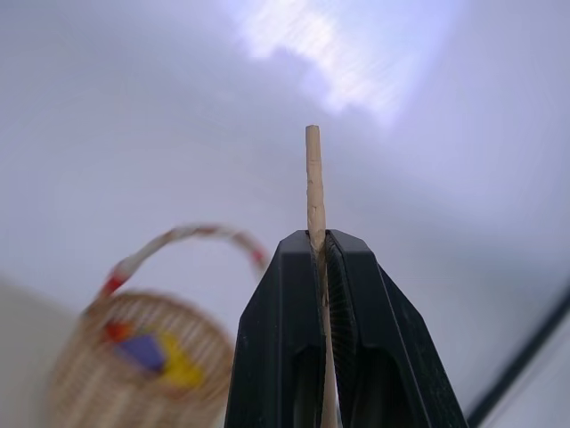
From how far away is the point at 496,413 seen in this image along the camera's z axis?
86.2 centimetres

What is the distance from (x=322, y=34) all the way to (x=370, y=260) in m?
0.621

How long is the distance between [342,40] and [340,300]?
63.3 centimetres

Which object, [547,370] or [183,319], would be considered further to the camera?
[547,370]

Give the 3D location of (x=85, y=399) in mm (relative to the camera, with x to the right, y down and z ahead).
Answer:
(-193, 178, 339)

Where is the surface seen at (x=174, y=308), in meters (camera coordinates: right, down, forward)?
(-0.155, 0.130, 0.496)

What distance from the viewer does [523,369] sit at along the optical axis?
0.835m

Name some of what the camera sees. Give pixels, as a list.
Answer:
- wooden chopsticks [314, 187]

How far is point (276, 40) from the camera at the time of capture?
60.2 centimetres

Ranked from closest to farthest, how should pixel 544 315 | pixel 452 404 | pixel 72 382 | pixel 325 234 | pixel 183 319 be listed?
1. pixel 452 404
2. pixel 325 234
3. pixel 72 382
4. pixel 183 319
5. pixel 544 315

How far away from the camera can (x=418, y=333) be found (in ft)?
0.209

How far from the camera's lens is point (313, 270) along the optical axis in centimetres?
7.0

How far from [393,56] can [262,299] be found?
2.168ft

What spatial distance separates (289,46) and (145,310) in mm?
483

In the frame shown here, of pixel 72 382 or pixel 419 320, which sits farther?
pixel 72 382

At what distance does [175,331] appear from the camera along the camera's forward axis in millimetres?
487

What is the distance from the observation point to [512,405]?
859 mm

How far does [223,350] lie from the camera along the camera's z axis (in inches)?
18.00
